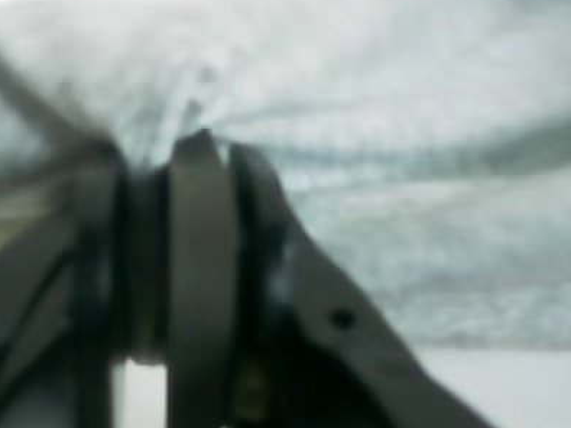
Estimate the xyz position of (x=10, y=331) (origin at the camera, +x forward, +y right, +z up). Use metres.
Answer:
(0.078, -0.029, -0.012)

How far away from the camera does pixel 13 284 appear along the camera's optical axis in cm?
8.7

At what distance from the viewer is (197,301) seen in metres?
0.092

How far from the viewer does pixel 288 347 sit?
90mm

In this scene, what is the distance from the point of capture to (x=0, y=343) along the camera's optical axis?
0.077 meters

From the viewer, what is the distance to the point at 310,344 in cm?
8.5

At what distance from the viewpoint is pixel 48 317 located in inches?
3.35

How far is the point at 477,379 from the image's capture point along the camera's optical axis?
21.6cm

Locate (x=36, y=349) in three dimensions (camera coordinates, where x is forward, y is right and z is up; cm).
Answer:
(8.0, -2.7, -1.4)

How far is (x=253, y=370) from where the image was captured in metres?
0.098

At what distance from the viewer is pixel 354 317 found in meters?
0.089
